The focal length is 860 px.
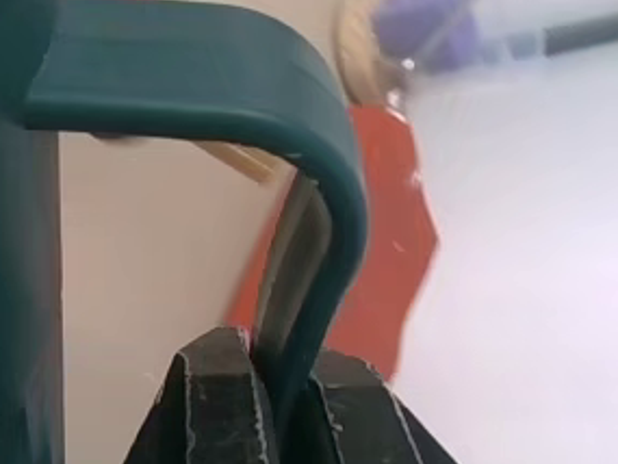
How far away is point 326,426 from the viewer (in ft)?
0.239

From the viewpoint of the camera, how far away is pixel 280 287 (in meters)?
0.077

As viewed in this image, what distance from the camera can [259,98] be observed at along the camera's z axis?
66 mm

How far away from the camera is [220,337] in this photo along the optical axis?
3.34 inches

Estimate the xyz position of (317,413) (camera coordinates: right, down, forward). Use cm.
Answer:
(0.1, 1.6, 7.5)

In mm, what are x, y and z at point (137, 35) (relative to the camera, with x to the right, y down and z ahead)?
(-14, -16, 71)

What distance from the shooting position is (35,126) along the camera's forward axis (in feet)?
0.213

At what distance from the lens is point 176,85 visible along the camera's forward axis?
66 millimetres

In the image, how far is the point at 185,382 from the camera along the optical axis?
0.253ft

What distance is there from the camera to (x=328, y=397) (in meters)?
0.076

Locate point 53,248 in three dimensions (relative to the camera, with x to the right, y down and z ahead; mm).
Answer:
(-24, 1, 78)

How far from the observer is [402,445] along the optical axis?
0.233 ft
